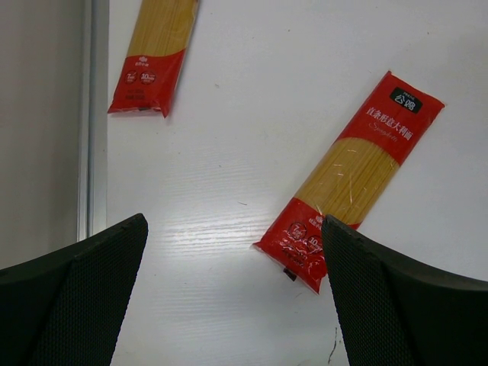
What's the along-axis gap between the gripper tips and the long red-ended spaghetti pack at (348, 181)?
14.8 cm
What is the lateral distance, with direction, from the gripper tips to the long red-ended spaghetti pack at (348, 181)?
Right: 12.8 cm
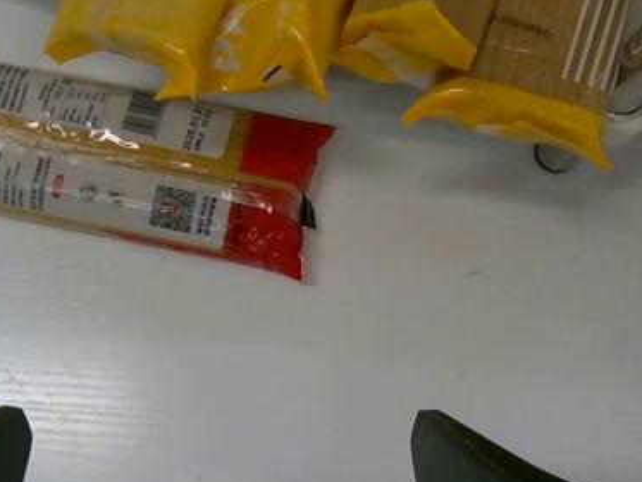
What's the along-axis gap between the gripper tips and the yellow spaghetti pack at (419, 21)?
19.0 cm
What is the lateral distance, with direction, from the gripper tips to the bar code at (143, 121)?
Left: 5.1 cm
